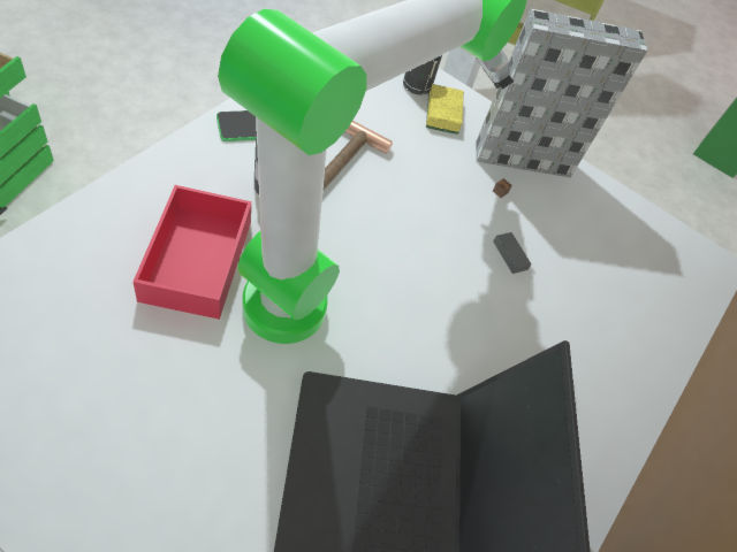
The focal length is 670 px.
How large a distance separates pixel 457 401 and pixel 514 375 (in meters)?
0.119

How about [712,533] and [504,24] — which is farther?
[504,24]

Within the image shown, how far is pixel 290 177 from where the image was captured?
71.9cm

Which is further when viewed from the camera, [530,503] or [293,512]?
[293,512]

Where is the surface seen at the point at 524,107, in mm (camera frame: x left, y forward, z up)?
(-277, 1186, 300)

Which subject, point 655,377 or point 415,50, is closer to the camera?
point 415,50

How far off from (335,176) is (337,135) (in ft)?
1.713

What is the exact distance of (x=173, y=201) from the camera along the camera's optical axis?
3.488ft

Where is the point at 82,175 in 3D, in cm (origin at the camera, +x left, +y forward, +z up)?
(94.0, 219.5, 33.1)

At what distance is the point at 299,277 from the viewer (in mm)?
897

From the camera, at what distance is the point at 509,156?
50.59 inches

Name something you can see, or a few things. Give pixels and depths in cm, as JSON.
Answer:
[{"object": "box", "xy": [557, 92], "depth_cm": 115.6}, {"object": "block", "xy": [511, 252], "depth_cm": 115.8}, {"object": "sponge", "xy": [445, 109], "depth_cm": 132.6}, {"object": "bin", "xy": [194, 252], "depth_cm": 106.4}]

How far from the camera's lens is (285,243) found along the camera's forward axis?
2.714 feet

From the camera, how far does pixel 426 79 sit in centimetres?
134.9

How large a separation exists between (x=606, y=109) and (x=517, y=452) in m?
0.662

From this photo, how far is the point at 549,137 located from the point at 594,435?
550 millimetres

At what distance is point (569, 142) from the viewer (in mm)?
1245

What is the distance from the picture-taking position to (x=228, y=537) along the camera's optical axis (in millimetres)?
834
